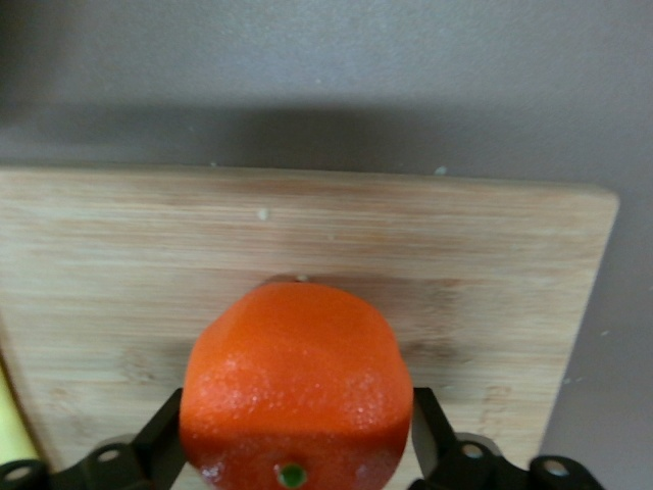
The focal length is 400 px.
I wonder if the orange seen at [298, 383] is further away from the camera than the point at [610, 204]. (yes/no)
=> No.
How far from the camera would you say the point at [194, 94] is, in centimeters?
=> 13
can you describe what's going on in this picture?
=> a bright orange citrus fruit sits between the black fingers of a gripper, over a light wooden board. the board rests on a plain grey surface with a few small crumbs on it. part of something pale yellow pokes in at the left edge.
Tell me the distance from the viewpoint to the point at [253, 274]. Answer in centimeters.
=> 15
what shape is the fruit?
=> it's roundish, a bit like a slightly lumpy ball.
